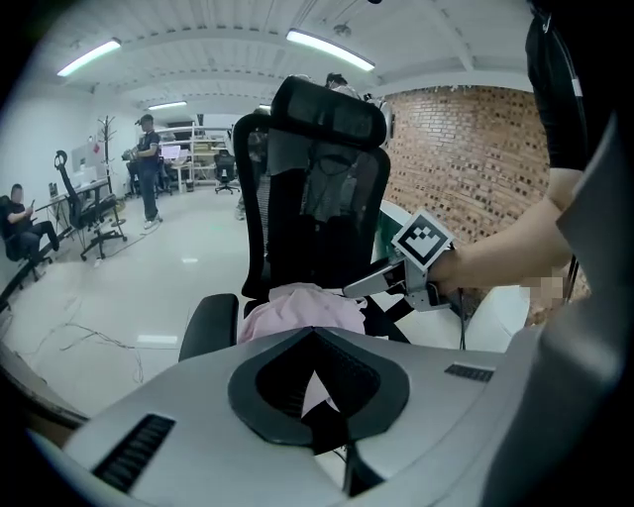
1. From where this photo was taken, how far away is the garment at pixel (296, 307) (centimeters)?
35.6
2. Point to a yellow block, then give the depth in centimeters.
Can't see any yellow block
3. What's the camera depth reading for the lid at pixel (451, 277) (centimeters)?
Can't see any lid
